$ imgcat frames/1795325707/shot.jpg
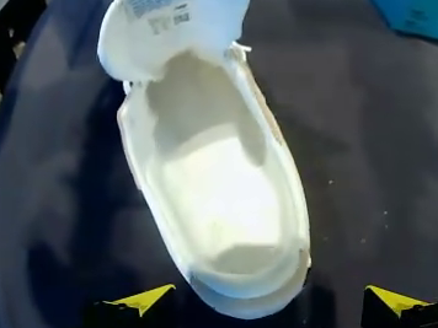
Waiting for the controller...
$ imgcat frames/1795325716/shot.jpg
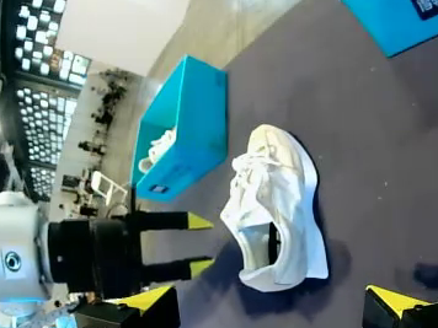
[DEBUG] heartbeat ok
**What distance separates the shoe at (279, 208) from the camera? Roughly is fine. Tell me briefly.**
Looks like 33 centimeters.

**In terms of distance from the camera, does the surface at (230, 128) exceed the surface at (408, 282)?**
Yes.

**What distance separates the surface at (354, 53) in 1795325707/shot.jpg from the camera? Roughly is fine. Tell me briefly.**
Maybe 26 centimeters.

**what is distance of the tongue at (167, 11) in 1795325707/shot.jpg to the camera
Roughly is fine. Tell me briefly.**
That's 12 centimeters.

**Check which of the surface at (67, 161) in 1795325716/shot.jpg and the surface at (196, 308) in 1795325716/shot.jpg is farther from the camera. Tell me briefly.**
The surface at (67, 161) in 1795325716/shot.jpg sits farther back.

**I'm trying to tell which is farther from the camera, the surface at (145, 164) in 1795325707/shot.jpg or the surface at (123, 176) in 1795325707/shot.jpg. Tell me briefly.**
The surface at (123, 176) in 1795325707/shot.jpg, it's more distant.

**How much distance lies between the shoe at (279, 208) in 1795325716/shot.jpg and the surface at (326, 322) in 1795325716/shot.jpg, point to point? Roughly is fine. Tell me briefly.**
Looks like 19 centimeters.

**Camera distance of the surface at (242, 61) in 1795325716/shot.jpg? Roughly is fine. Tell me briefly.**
Close to 69 centimeters.

